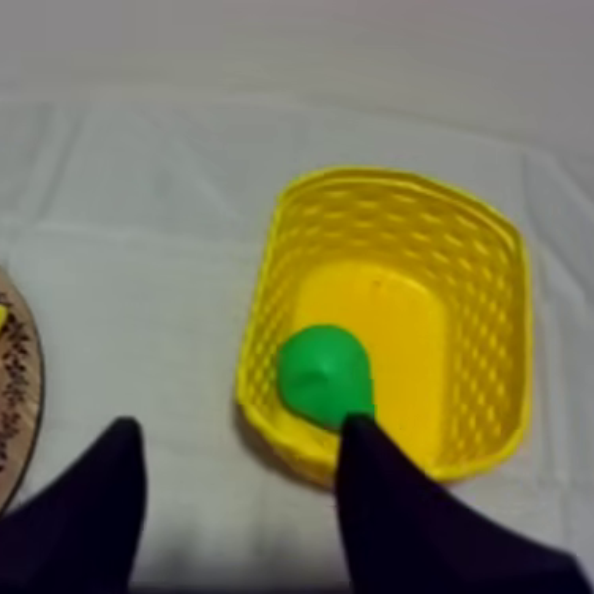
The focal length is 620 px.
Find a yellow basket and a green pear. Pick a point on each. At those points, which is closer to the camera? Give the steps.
Yellow basket: pixel (397, 191), depth: about 42.6 cm
Green pear: pixel (321, 375), depth: about 38.5 cm
Comparison: 38.5 < 42.6
Closer: green pear
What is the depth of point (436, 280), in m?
0.47
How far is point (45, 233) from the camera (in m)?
0.49
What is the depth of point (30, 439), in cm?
39.8
